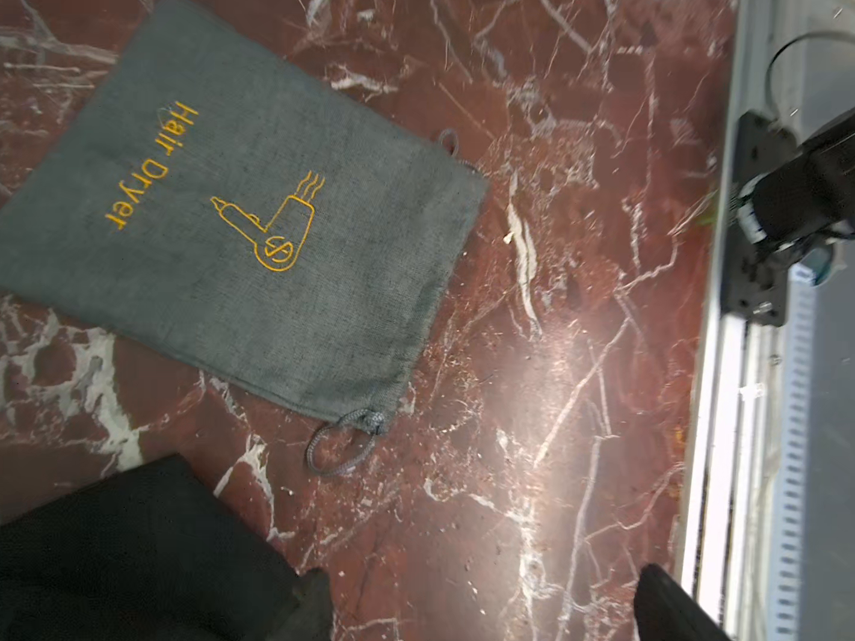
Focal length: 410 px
Say the move that gets the fingers lined up with the grey pouch seen at (233,218). (Unit: centimeters) Count right and up as positive.
(-16.8, +4.1)
Lateral offset, tool tip to the drawstring seen at (373,419)? (Unit: centimeters) Use signs: + is right.
-7.0
If the hand keeps moving straight where it points, how far until the fingertips are level with the drawstring seen at (373,419)? (Unit: centimeters)
15.3
How far must the jaws travel forward to reach the level of the grey pouch seen at (233,218)? (Unit: centimeters)
21.9
